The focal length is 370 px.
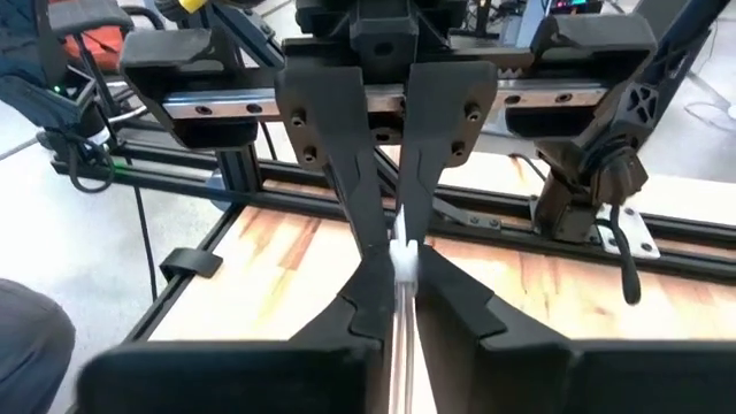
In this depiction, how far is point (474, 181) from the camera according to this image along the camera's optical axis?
1.599ft

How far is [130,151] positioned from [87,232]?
119.9 cm

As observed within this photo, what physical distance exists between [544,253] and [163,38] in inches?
14.95

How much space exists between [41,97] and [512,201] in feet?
1.787

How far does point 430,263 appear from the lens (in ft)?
0.299

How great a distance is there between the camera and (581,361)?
0.035 m

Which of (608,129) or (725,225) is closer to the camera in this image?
(608,129)

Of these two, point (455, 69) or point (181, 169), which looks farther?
point (181, 169)

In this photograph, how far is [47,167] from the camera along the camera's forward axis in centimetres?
176.6

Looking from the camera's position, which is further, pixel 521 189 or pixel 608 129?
pixel 521 189

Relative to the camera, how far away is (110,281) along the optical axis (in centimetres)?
125.5

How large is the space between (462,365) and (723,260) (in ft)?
1.448

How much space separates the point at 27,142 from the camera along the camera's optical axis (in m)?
1.906

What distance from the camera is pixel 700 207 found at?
43.9 centimetres

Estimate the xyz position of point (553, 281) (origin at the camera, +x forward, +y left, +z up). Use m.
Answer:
(0.363, -0.182, -0.075)

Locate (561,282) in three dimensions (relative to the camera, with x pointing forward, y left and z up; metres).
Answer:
(0.363, -0.190, -0.076)

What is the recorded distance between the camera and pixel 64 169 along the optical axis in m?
0.494

